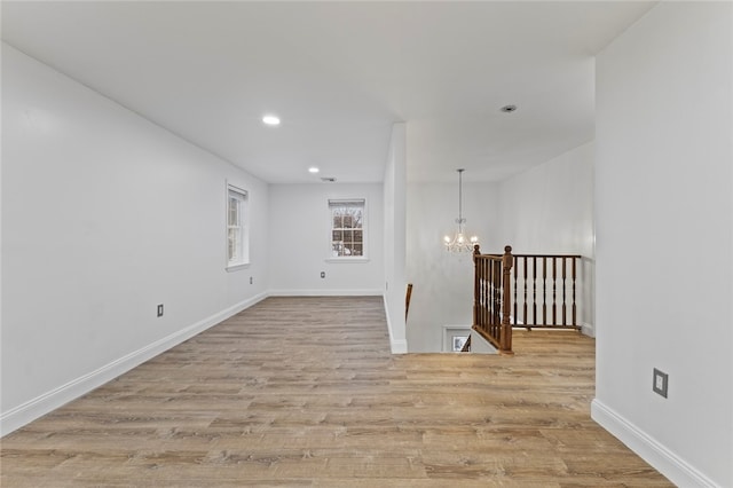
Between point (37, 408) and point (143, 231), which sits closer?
point (37, 408)

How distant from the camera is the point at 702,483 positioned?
1439 mm

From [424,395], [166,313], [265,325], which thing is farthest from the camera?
[265,325]

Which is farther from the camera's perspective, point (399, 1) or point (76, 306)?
point (76, 306)

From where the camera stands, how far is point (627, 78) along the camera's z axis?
1.88 m

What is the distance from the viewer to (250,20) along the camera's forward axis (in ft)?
5.94

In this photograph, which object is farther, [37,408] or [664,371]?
[37,408]

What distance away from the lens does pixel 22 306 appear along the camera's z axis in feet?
6.95

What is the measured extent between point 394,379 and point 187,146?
3.37m

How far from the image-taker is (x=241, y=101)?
9.41 ft

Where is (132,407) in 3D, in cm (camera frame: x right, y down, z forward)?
(-157, 110, 234)

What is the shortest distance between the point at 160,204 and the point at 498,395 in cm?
348

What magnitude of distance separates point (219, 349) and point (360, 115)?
274 centimetres

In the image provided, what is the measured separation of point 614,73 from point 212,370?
3.58 metres

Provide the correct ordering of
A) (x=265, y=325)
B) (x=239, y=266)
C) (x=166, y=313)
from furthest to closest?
(x=239, y=266), (x=265, y=325), (x=166, y=313)

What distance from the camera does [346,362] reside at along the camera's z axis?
318 cm

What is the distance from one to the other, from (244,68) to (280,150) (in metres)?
2.20

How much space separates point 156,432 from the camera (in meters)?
2.03

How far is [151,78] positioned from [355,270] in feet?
16.6

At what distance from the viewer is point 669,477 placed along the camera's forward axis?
5.23 ft

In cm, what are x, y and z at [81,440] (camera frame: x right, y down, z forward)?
(-160, 110, 195)

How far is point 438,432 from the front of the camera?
2006 mm

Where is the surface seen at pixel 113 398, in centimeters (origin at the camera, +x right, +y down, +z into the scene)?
(-180, 110, 248)
